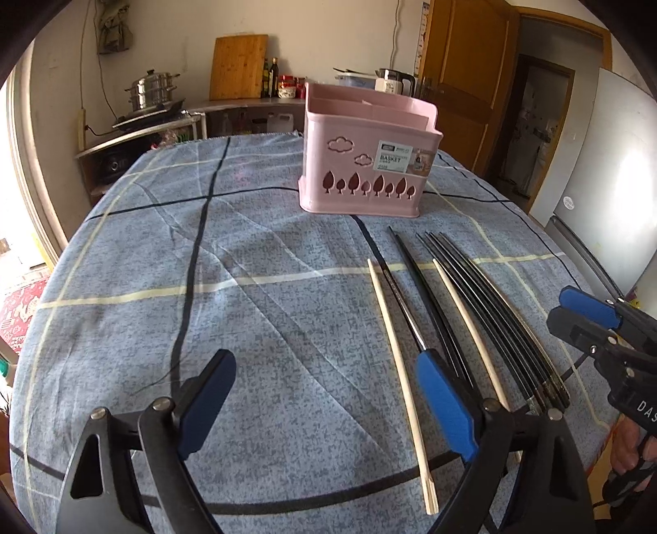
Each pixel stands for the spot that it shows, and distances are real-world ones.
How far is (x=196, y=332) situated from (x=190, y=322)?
0.01 metres

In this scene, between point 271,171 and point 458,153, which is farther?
point 458,153

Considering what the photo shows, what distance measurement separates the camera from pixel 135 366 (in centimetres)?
12.4

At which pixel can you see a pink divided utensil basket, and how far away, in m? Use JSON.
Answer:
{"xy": [369, 152], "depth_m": 0.226}

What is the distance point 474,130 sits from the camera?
4.180ft

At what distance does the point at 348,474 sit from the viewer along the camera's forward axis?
0.334 ft

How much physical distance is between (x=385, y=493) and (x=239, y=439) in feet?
0.27

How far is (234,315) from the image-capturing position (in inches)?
6.44

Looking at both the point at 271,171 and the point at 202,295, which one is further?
the point at 271,171

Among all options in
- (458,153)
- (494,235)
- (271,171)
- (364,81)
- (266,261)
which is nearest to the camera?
(266,261)

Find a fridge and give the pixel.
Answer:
(607, 173)

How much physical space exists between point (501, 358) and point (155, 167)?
56.1cm

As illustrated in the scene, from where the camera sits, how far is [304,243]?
0.22 m

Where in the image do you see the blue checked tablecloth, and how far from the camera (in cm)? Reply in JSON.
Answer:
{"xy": [246, 288], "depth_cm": 18.2}

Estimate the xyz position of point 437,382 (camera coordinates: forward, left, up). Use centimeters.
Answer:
(8.6, -4.4, -3.9)

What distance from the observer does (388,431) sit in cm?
12.1

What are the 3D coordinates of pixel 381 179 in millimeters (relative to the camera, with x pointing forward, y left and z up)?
(253, -61, 111)

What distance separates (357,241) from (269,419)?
0.566ft

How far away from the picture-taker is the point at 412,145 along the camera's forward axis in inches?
8.72

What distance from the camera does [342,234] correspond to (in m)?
0.24
